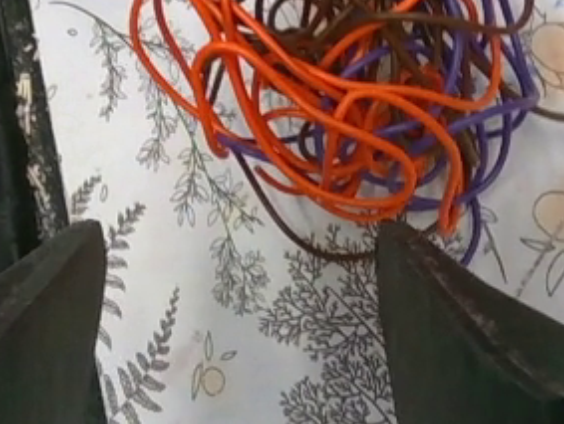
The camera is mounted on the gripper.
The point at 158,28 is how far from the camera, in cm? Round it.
The point at 158,28 sits about 24 centimetres away.
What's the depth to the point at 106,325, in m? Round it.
Looks like 0.24 metres.
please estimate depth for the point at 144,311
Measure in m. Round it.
I'd estimate 0.23 metres.
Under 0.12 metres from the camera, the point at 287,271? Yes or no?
no
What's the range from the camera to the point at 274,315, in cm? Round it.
The depth is 22 centimetres.
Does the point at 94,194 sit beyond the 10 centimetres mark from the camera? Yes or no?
yes
